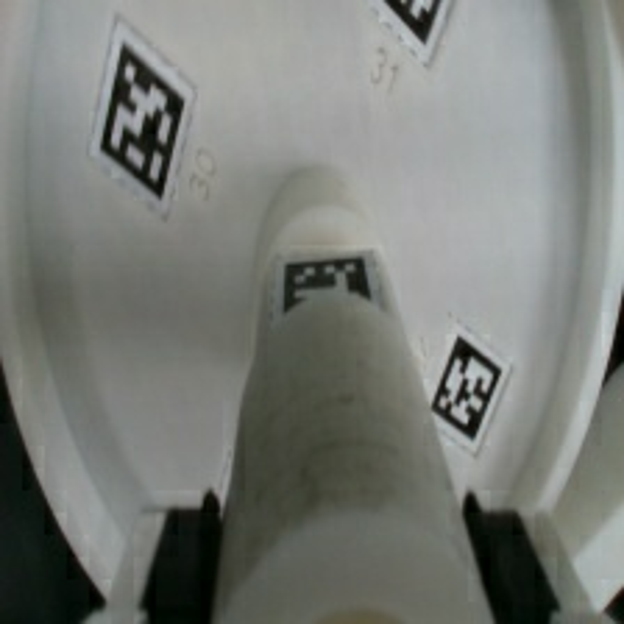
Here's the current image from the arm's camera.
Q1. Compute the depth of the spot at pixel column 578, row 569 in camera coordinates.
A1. 16.4 cm.

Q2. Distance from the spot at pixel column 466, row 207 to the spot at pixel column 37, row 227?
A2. 14.2 cm.

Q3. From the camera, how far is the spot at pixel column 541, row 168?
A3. 14.9 cm.

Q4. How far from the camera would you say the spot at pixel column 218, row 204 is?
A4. 14.6 cm.

